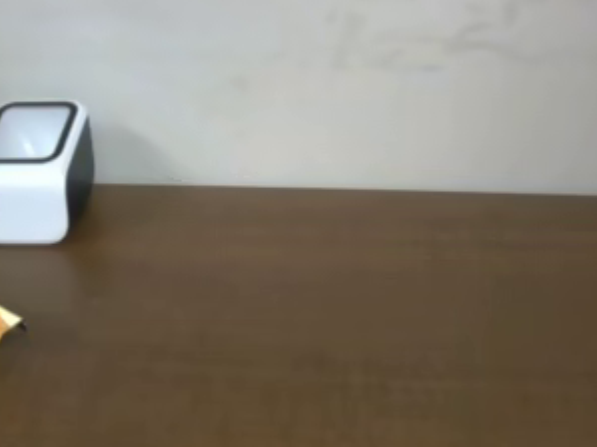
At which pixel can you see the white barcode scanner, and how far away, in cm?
(28, 170), 50.4 cm

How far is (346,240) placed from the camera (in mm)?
535

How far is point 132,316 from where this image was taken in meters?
0.433

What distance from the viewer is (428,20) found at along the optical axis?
22.15 inches

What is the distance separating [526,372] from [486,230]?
0.191m

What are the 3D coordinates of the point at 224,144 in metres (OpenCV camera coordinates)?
(-0.072, -0.075, 0.621)

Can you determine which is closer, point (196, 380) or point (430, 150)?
point (196, 380)

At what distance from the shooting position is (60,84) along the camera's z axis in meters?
0.602

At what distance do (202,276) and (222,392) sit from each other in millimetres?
134

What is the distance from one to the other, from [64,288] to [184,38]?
0.250 m

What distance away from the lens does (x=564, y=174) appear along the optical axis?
619 millimetres

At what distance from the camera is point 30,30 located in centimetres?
58.1

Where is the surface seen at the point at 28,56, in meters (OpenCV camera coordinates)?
(-0.250, -0.154, 0.591)

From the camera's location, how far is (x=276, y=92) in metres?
0.596

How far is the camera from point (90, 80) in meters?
0.600

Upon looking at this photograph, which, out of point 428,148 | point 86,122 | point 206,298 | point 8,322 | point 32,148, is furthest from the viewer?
point 428,148

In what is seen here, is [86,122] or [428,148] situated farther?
[428,148]

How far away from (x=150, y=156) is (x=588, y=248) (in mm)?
397
